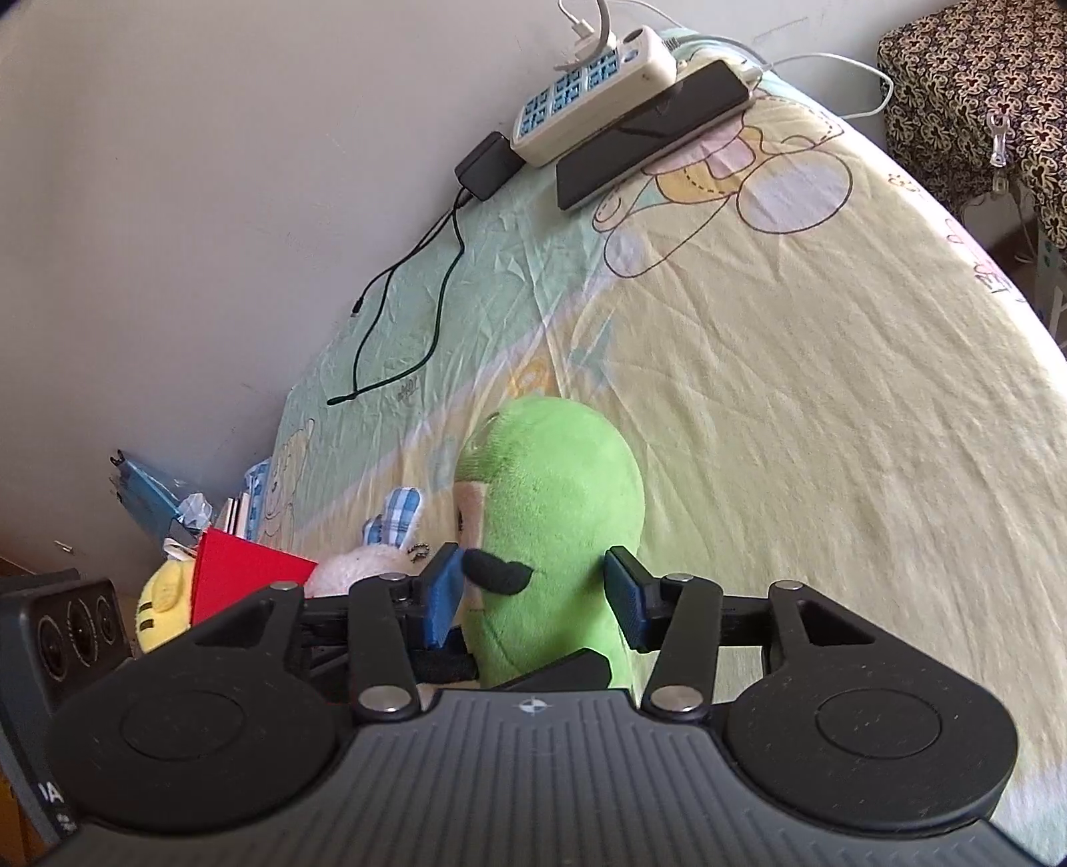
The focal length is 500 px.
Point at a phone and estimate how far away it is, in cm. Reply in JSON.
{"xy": [709, 95], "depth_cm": 26.8}
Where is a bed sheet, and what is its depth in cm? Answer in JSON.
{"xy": [835, 395], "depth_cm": 16.3}
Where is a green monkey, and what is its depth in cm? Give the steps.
Location: (546, 492)
Edge pixels: (460, 541), (638, 542)
Span in the image = √((638 - 460)² + (542 - 541)²) = 178 px
Actual span ≈ 5.4 cm
Distance = focal length × actual span / span in the image = 500 × 5.4 / 178 = 15.2 cm
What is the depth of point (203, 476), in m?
0.914
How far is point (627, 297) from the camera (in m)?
0.267
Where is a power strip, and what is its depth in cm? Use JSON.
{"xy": [594, 95], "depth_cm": 33.4}
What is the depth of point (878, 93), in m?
0.388
